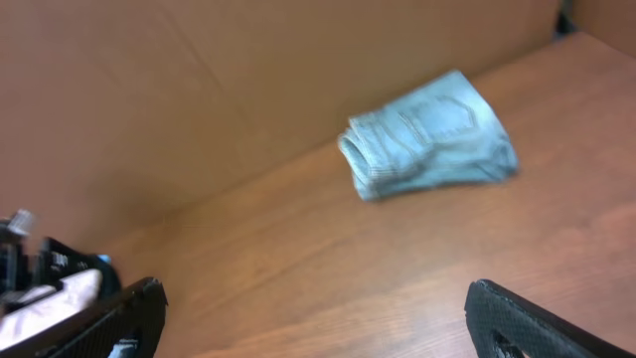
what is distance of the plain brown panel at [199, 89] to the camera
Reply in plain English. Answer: The camera is separated from the plain brown panel at [199, 89] by 591mm.
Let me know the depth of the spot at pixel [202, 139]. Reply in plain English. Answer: Relative to the camera, the spot at pixel [202, 139] sits at a depth of 680mm.
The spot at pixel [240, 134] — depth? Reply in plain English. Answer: From the viewpoint of this photo, the spot at pixel [240, 134] is 690mm away.
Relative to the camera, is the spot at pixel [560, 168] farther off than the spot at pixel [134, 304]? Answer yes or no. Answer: yes
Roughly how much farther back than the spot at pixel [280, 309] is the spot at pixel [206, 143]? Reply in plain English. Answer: In this image, the spot at pixel [206, 143] is behind the spot at pixel [280, 309] by roughly 131mm.
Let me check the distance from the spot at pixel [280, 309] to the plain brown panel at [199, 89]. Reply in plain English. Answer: Taking depth into account, the spot at pixel [280, 309] and the plain brown panel at [199, 89] are 421mm apart.
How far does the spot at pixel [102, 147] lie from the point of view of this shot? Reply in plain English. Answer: The image puts the spot at pixel [102, 147] at a depth of 640mm.
